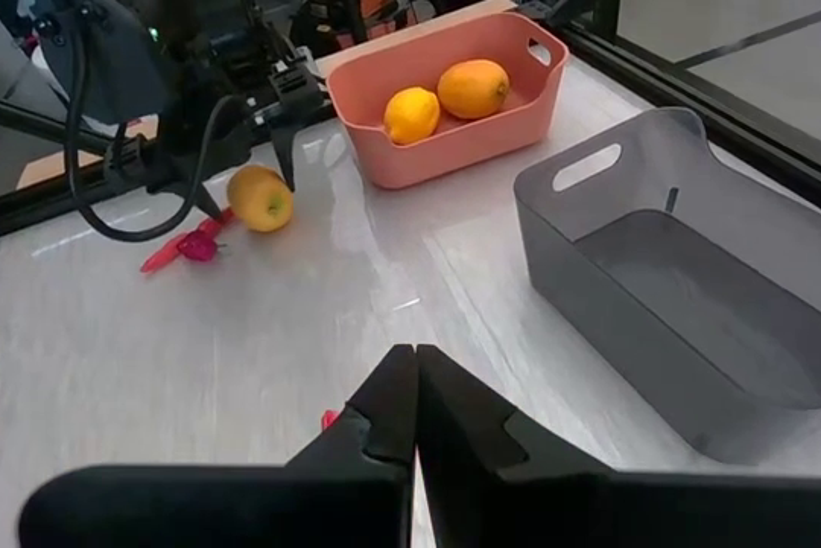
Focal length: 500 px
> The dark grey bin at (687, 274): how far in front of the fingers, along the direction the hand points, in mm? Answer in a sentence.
The forward distance from the fingertips along the tool axis to the dark grey bin at (687, 274) is 219 millimetres.
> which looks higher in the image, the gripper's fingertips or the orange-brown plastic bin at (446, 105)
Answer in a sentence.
The orange-brown plastic bin at (446, 105) is higher in the image.
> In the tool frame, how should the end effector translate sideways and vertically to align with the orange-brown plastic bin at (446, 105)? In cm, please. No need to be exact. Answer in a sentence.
The sideways and vertical offset from the gripper's axis to the orange-brown plastic bin at (446, 105) is 7 centimetres right and 4 centimetres up.
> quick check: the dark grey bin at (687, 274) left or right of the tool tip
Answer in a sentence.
The dark grey bin at (687, 274) is positioned to the gripper's right.
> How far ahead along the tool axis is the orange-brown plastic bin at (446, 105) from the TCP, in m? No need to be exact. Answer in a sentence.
Projected onto the approach axis, the distance from the fingertips to the orange-brown plastic bin at (446, 105) comes to 0.44 metres.
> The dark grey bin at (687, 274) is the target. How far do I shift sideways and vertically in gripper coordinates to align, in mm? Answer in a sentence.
The sideways and vertical offset from the gripper's axis to the dark grey bin at (687, 274) is 206 millimetres right and 61 millimetres down.
